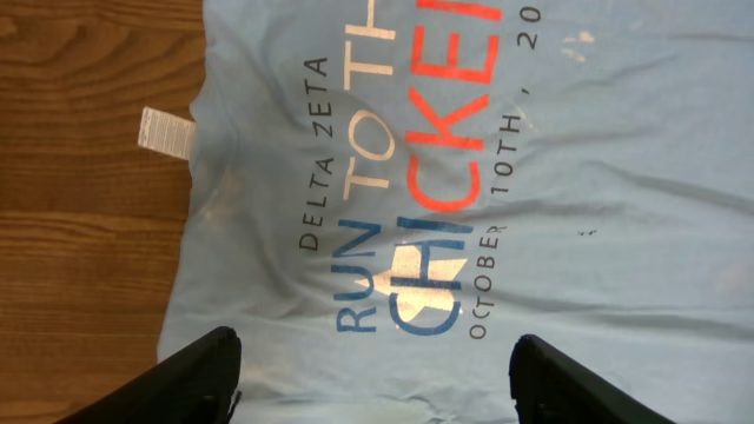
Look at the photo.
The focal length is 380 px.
| Euclidean the small white tag at (x=166, y=133)–the T-shirt at (x=473, y=159) | 8.3 inches |
| required jaw opening for the small white tag | 1.4 inches |
| depth of the T-shirt | 10.9 inches |
